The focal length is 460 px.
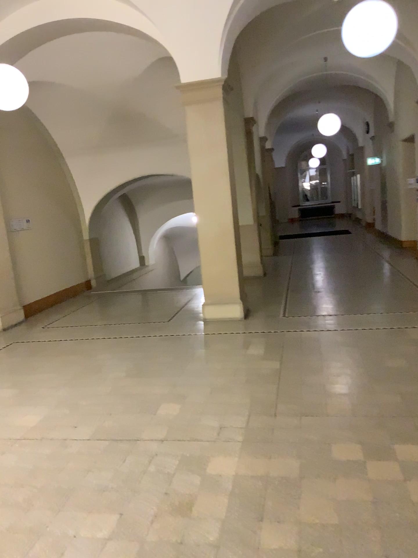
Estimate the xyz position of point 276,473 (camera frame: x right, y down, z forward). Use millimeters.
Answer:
(423, 1237, 2854)

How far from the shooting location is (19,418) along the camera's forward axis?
13.1ft

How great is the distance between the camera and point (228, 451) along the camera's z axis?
3148 mm

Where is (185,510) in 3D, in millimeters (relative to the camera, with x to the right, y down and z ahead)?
(-130, 1335, 2600)

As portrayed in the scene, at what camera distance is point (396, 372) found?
4184 mm

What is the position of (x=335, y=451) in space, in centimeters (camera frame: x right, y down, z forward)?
(84, 117, 303)

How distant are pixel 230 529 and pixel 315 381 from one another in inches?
77.2

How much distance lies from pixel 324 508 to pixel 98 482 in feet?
4.61

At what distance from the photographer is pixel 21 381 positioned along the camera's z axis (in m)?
4.86

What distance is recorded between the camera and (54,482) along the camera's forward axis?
2.99 m

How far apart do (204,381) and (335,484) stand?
190cm

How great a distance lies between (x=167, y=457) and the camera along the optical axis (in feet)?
10.3

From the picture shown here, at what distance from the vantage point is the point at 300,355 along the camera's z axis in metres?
4.80

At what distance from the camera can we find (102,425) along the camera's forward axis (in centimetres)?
370

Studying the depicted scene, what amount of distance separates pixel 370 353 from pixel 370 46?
2.96 metres

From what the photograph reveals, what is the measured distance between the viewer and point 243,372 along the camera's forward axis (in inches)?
178
